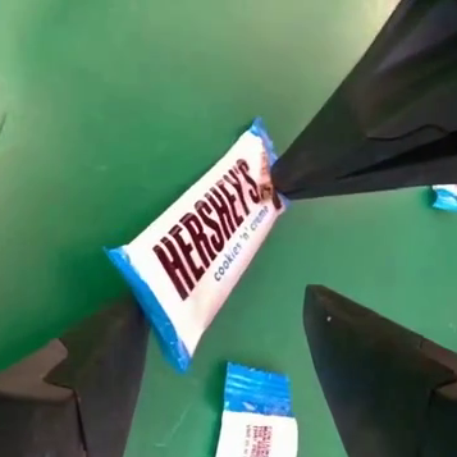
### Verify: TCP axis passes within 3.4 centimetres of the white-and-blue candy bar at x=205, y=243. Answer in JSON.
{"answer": true}

